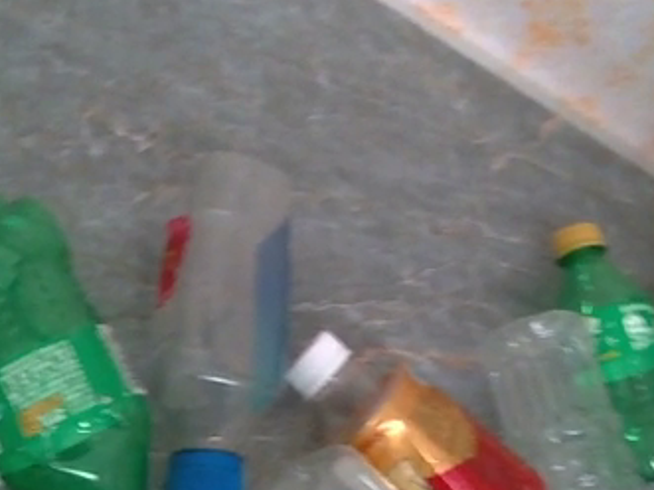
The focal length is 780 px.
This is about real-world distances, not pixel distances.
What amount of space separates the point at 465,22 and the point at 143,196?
32.5cm

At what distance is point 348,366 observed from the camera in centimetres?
35.7

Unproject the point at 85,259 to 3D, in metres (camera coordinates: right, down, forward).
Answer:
(-0.114, 0.007, 0.371)

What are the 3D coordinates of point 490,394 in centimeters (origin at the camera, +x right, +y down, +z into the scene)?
(9.4, 8.6, 44.1)

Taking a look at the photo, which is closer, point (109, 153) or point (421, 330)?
point (109, 153)

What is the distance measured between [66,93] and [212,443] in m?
0.205

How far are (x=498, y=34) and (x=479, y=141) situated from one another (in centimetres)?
11.7

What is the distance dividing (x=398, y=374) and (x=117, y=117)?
0.658ft

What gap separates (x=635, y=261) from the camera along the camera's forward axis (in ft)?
1.837

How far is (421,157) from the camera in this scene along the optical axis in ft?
1.668

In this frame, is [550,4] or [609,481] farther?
[550,4]

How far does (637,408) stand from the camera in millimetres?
423

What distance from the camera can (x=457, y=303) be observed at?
464 mm

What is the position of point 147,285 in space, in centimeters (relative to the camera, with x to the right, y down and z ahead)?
(-8.7, 2.0, 37.9)

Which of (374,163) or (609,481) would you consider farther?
(374,163)

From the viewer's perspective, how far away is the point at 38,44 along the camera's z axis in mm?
416

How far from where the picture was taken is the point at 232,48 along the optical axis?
478 mm

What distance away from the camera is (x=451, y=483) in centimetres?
33.7

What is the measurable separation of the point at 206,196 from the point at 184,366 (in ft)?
0.270

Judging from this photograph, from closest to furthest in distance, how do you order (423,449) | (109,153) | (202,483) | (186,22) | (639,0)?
(202,483) → (423,449) → (109,153) → (186,22) → (639,0)

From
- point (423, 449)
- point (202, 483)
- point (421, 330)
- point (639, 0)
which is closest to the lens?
point (202, 483)

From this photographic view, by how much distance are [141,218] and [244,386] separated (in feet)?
0.386

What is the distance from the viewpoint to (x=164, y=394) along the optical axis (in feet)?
1.049
